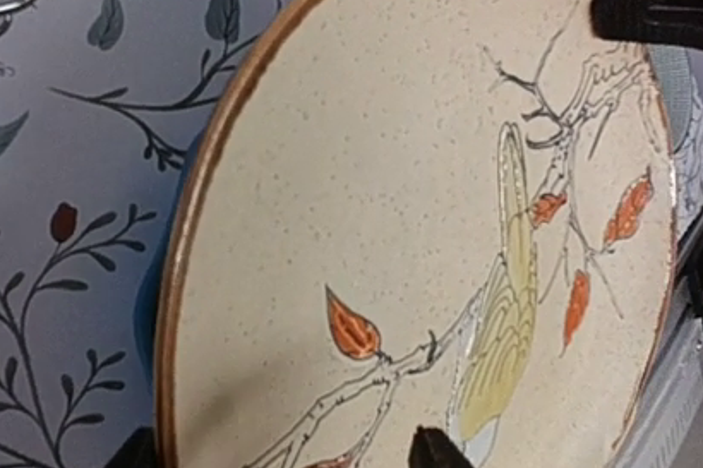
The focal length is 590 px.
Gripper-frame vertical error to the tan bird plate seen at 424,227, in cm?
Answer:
up 1.5 centimetres
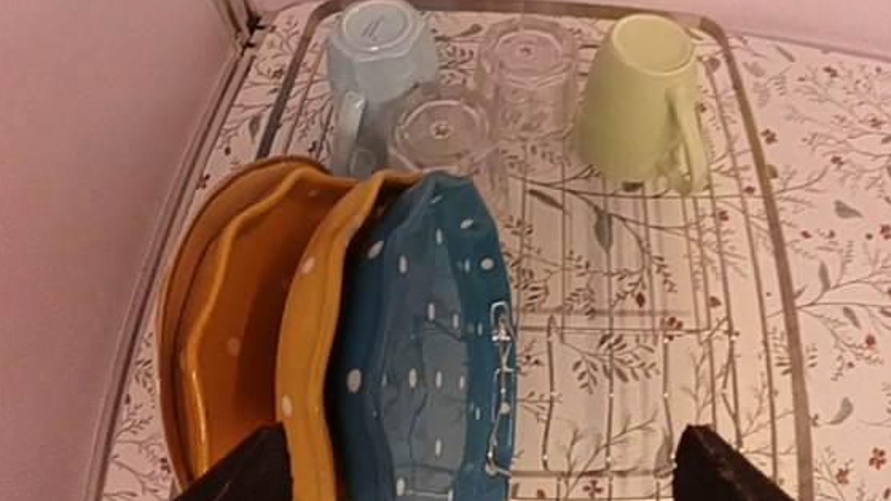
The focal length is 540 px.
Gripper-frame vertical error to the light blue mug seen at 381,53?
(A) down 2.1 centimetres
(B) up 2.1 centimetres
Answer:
B
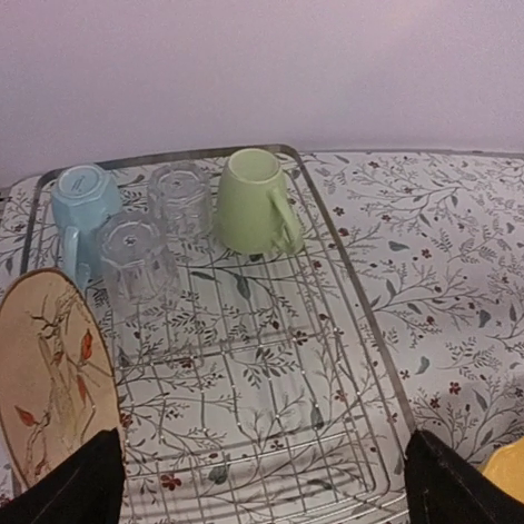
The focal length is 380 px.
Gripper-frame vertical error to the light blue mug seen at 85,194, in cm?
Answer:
up 0.4 centimetres
